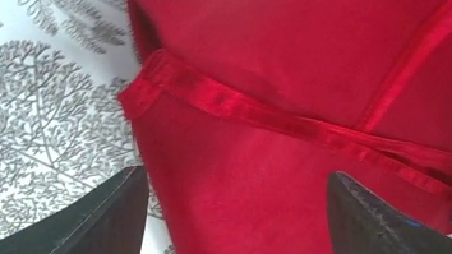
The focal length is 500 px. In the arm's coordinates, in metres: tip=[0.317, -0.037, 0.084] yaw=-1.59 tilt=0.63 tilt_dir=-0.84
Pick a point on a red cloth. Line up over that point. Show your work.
Red cloth: at (411, 42)
Going straight down, the gripper lands at: (172, 114)
Offset right in the picture ≈ 0.126 m
Offset up in the picture ≈ 0.008 m
Picture right, in the arm's axes = (cos(yaw), sin(yaw)) = (cos(-1.59), sin(-1.59)) = (-0.019, -1.000)
Picture up, in the arm's axes = (-sin(yaw), cos(yaw)) = (1.000, -0.019)
Move = offset right × picture right + offset up × picture up = 0.126 × (-0.019, -1.000) + 0.008 × (1.000, -0.019) = (0.006, -0.126) m
Target = tip + move = (0.317, -0.037) + (0.006, -0.126) = (0.323, -0.163) m
Length of the move = √(0.006² + (-0.126)²) = 0.126 m
Lined up to begin with (within 0.02 m)? 0.126 ≥ 0.02, so no
